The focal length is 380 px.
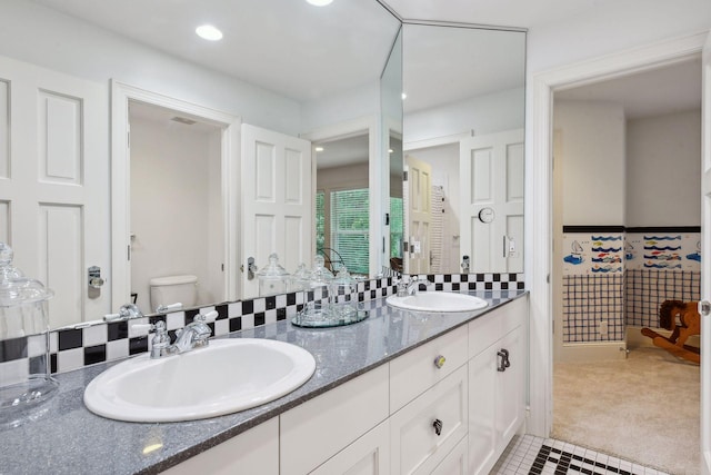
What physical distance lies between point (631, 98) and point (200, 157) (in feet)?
12.3

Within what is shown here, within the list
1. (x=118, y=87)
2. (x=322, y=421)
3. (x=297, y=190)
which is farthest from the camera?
(x=297, y=190)

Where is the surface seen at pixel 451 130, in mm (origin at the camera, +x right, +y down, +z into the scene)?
(569, -632, 2264)

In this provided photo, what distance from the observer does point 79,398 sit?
792mm

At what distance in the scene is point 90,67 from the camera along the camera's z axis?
3.28 feet

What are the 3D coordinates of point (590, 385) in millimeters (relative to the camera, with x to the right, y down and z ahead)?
(1737, 1092, 2824)

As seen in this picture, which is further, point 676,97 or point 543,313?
point 676,97

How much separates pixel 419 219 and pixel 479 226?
36cm

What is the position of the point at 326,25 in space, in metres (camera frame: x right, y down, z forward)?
(-0.13, -0.97, 1.75)

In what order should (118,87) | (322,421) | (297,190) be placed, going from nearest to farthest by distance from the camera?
1. (322,421)
2. (118,87)
3. (297,190)

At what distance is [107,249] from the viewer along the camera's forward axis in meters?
1.04

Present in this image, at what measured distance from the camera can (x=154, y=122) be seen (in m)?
1.13

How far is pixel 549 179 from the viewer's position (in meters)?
2.14

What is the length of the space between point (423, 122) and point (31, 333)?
78.5 inches

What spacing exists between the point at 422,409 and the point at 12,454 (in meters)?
1.02

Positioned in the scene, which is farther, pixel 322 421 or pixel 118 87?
pixel 118 87

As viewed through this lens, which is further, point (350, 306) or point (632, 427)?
point (632, 427)

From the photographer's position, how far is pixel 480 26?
219 centimetres

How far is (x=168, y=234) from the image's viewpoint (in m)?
1.16

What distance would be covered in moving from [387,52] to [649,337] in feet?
12.1

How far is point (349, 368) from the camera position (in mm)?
966

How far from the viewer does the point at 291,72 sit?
1592 mm

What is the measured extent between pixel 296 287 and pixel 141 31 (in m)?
1.00
